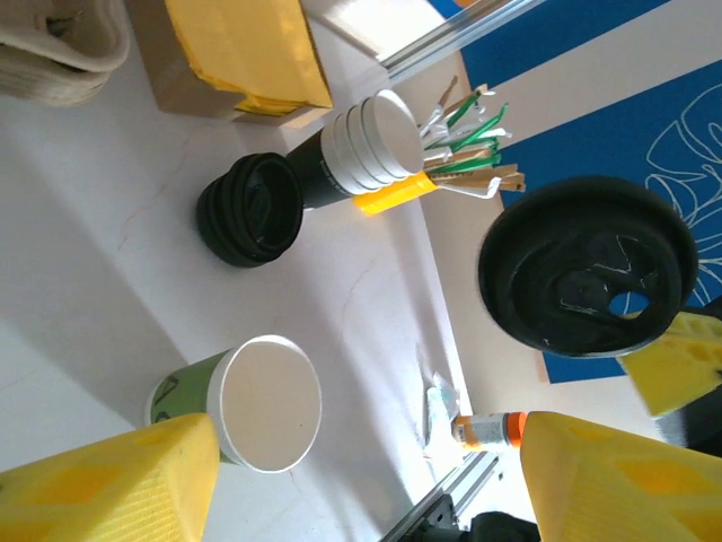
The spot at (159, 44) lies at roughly thirty-nine centimetres from the camera.
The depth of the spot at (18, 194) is thirty centimetres.
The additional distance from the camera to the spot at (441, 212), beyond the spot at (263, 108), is thirty-nine centimetres.
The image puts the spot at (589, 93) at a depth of seventy-one centimetres.
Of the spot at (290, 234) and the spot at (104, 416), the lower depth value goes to the spot at (104, 416).
